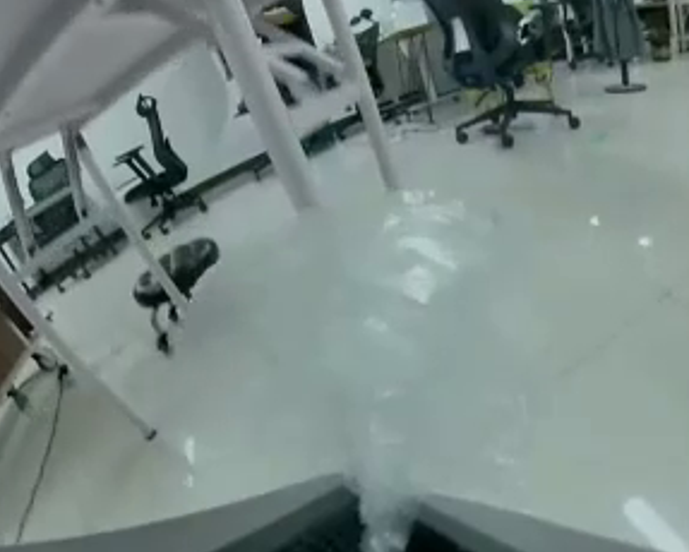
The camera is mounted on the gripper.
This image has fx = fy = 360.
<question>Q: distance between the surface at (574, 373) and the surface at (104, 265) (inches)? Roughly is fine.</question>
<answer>140 inches.</answer>
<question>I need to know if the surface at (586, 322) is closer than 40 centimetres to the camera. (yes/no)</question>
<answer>No.</answer>
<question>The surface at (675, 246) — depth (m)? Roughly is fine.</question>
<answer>0.63 metres.</answer>
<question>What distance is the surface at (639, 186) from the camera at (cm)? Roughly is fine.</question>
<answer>88 centimetres.</answer>
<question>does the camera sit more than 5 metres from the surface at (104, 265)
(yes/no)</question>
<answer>No.</answer>
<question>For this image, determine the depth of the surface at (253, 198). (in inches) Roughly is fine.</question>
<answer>105 inches.</answer>
